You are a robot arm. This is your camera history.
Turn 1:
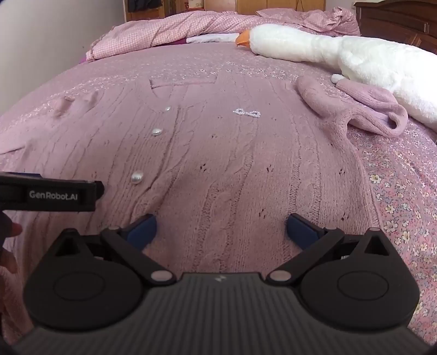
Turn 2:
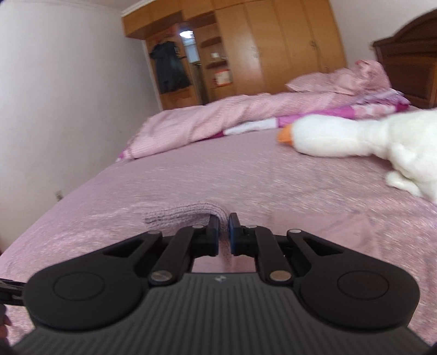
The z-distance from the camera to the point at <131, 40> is 2.742 meters.
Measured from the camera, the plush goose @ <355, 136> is 0.437 meters away.
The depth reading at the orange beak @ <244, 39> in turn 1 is 0.599 meters.
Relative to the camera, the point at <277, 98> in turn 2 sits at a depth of 1.010 meters.
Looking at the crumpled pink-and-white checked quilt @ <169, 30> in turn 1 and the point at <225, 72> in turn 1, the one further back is the crumpled pink-and-white checked quilt @ <169, 30> in turn 1.
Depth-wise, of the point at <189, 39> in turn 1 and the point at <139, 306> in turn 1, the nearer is the point at <139, 306> in turn 1.
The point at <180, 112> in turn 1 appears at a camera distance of 0.262 meters.
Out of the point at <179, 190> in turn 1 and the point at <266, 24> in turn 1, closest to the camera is the point at <179, 190> in turn 1.
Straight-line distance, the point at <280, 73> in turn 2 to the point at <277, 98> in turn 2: 1.729 meters.
